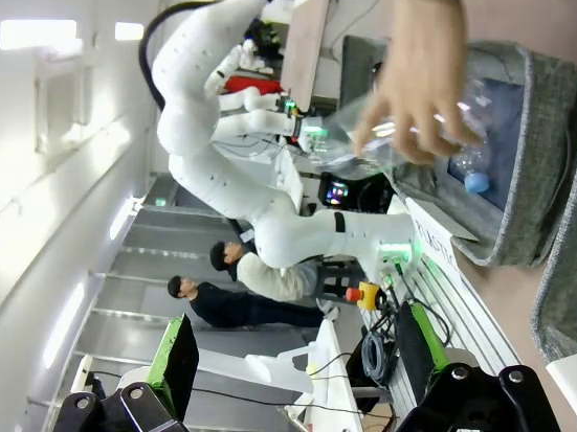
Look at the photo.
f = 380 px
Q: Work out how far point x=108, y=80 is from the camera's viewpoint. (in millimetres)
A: 3282 millimetres
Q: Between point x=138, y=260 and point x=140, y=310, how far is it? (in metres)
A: 0.744 metres
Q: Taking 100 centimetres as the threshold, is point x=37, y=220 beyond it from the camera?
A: yes
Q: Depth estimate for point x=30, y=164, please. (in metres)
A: 2.135 metres
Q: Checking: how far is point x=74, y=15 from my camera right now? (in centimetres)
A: 234.7 centimetres
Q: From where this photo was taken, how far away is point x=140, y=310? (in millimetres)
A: 3557 millimetres
